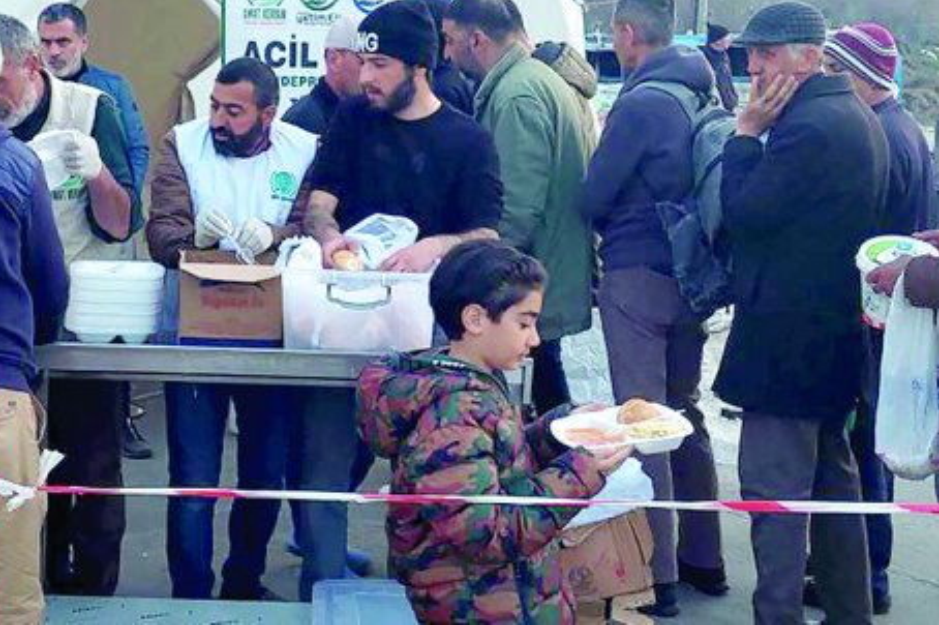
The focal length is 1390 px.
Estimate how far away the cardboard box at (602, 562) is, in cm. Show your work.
Edges: (608, 518), (608, 600)
Physical size ~ 23.4 cm
Size in pixels = 600 - 518 = 82 px
Distance from the camera = focal length * physical size / size in pixels = 1390 * 23.4 / 82 = 396.7 cm
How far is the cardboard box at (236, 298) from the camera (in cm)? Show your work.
Edges: (177, 298), (282, 298)
Physical size ~ 30.0 cm
Size in pixels = 282 - 177 = 105 px
Distance from the camera = focal length * physical size / size in pixels = 1390 * 30.0 / 105 = 397.1 cm
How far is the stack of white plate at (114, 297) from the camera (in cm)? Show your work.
Edges: (67, 303), (162, 303)
Physical size ~ 26.8 cm
Size in pixels = 162 - 67 = 95 px
Distance from the camera = focal length * physical size / size in pixels = 1390 * 26.8 / 95 = 392.1 cm
